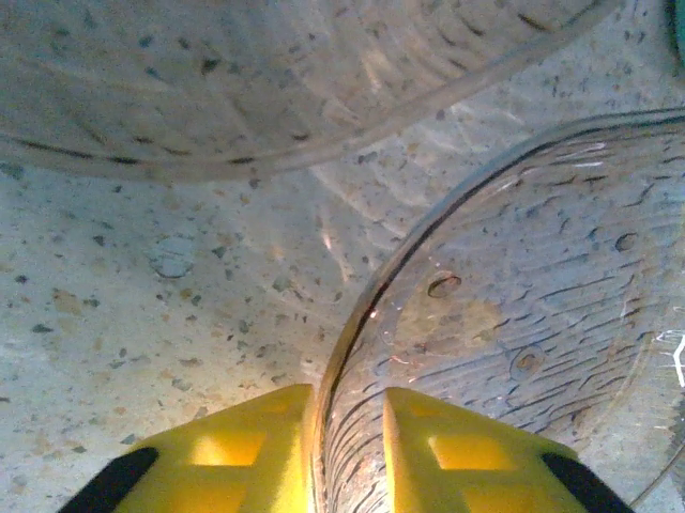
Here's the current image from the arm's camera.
Q1. The smoky-brown plate at pixel (535, 321) is less than 60mm from camera, true? Reply YES or NO.
A1. NO

Q2. The surface at (273, 355) is less than 41mm from camera, true? Reply YES or NO.
A2. NO

Q3. The surface at (221, 297) is less than 180mm from camera, true? Reply YES or NO.
A3. YES

Q4. The surface at (200, 136) is less than 110mm from camera, true? Reply YES or NO.
A4. YES

Q5. The surface at (373, 298) is less than 200mm from camera, true? Reply YES or NO.
A5. YES

